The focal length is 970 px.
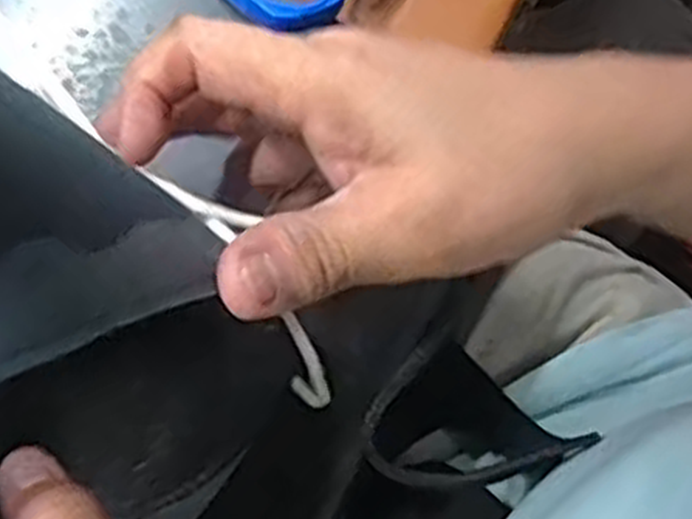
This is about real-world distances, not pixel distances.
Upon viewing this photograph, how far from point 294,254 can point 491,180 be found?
53 mm

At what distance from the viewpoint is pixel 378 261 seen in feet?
0.813

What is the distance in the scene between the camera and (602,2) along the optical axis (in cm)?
69.5

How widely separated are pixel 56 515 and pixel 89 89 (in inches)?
6.68

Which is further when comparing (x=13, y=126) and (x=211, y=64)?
(x=211, y=64)

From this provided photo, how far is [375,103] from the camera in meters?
0.249

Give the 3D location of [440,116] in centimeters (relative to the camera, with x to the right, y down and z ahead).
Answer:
(2.4, -3.6, 25.0)

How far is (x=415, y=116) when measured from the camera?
25.0 cm

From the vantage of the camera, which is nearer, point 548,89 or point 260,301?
point 260,301

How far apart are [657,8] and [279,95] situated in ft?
1.703

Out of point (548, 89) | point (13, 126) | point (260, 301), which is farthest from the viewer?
point (548, 89)

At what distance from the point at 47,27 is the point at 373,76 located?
16.0 cm

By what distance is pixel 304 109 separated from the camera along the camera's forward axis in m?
0.253

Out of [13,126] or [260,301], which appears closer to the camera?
[13,126]

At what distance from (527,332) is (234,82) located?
271 millimetres

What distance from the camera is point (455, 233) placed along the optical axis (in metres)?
0.250

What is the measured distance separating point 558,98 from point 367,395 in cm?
13.0

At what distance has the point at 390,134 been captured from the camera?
9.83 inches

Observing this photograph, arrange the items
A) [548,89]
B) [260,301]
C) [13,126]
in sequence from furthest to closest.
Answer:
[548,89]
[260,301]
[13,126]

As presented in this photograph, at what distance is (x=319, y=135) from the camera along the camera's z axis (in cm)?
25.5

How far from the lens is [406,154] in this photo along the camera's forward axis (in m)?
0.250

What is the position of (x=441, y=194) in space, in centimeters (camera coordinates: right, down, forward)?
(2.4, -1.6, 24.9)

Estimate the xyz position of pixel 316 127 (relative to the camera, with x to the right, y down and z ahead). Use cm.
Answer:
(-0.8, -3.4, 25.4)
